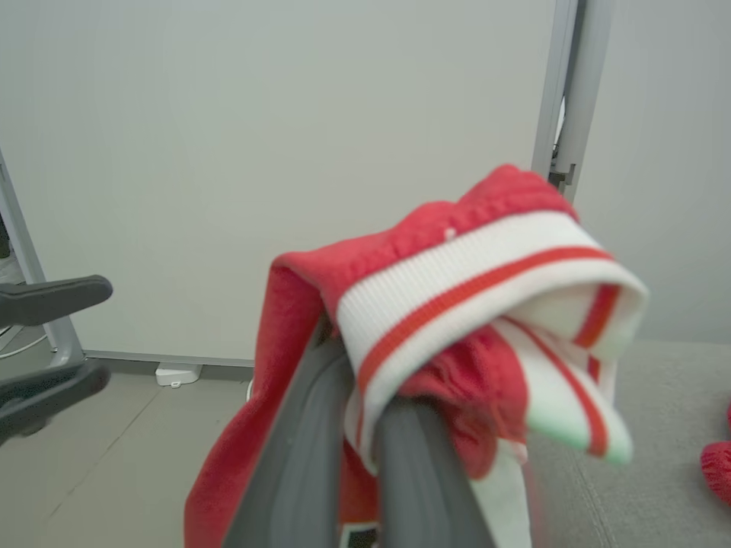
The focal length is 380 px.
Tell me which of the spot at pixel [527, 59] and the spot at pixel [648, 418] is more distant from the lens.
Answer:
The spot at pixel [527, 59].
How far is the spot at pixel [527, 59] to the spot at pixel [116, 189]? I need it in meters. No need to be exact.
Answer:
~0.73 m.
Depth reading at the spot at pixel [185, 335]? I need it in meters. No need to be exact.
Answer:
~0.81 m.
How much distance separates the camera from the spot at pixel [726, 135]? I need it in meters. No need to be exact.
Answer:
~0.54 m.
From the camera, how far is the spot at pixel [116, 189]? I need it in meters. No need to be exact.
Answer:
~0.68 m.
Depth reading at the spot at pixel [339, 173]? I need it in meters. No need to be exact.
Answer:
~0.63 m.
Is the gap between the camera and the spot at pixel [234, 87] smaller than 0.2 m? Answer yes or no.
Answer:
No.
